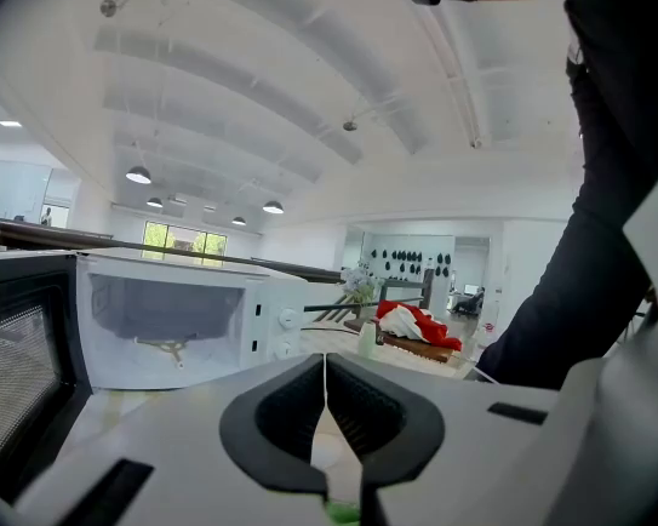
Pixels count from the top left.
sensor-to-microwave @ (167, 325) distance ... 0.4 meters
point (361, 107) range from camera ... 2.4 meters
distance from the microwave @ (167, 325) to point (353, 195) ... 4.2 meters
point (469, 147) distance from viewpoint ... 2.5 meters
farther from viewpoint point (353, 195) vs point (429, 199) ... Point (353, 195)
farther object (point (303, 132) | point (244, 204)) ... Point (244, 204)
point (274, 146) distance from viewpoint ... 3.6 meters
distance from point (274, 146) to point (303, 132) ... 0.8 meters
